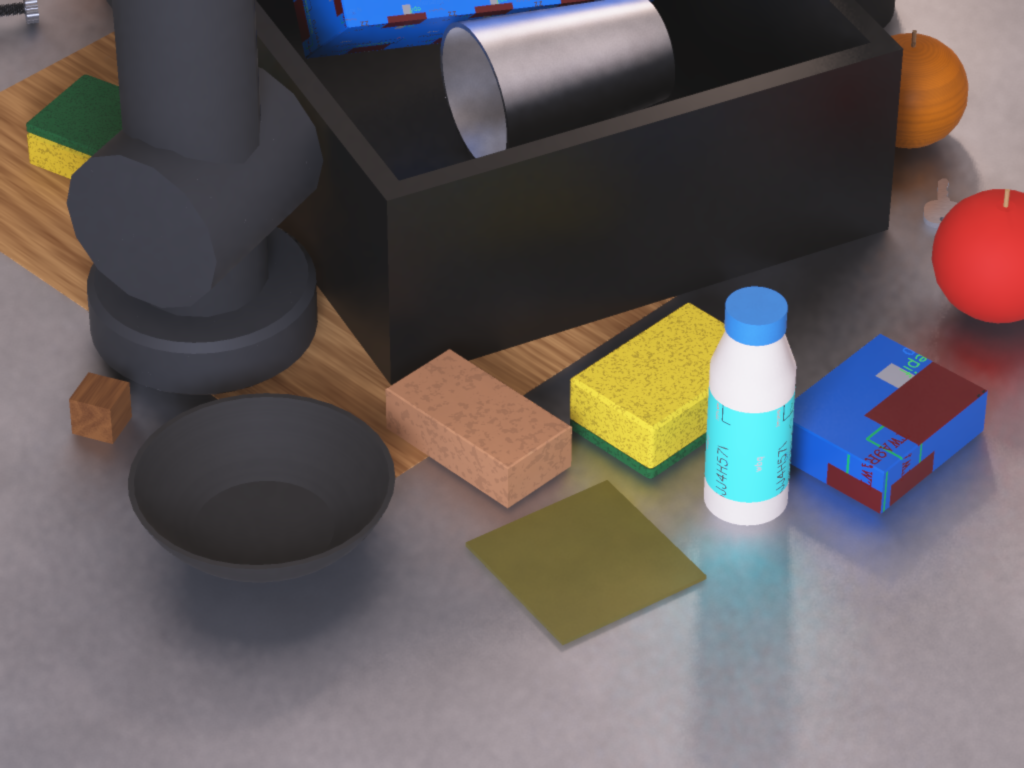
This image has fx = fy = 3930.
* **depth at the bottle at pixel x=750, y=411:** 1.91 m
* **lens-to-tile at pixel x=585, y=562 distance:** 1.94 m
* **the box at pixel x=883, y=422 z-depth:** 1.98 m
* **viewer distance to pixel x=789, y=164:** 2.08 m
